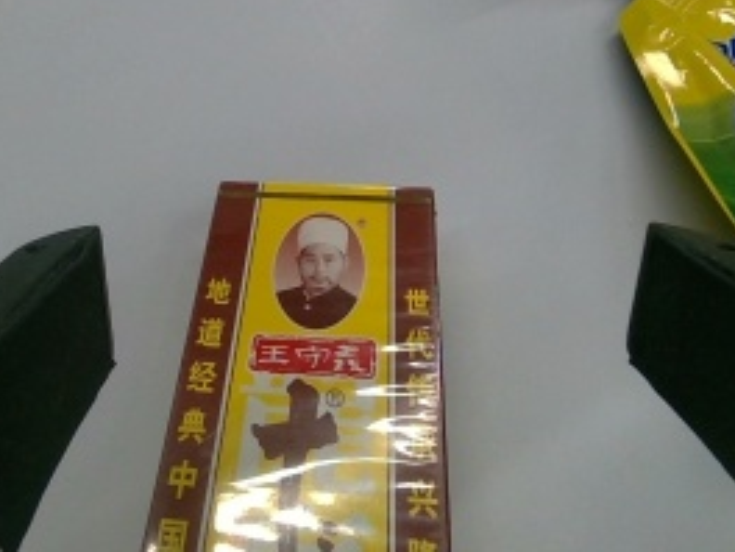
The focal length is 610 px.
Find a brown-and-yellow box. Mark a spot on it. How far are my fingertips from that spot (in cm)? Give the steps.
Where the fingertips would meet: pixel (356, 257), depth ≈ 11.4 cm
Brown-and-yellow box: pixel (304, 461), depth ≈ 12.2 cm
Ahead = object depth − fingertip depth = 12.2 − 11.4 = 0.8 cm
Right of the fingertips ≈ -1.0 cm
Down from the fingertips ≈ 4.2 cm
Total distance = √(ahead² + right² + down²) = √(0.8² + (-1.0)² + 4.2²) = 4.4 cm
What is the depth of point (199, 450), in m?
0.124
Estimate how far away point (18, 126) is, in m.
0.219
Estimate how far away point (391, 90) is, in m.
0.220
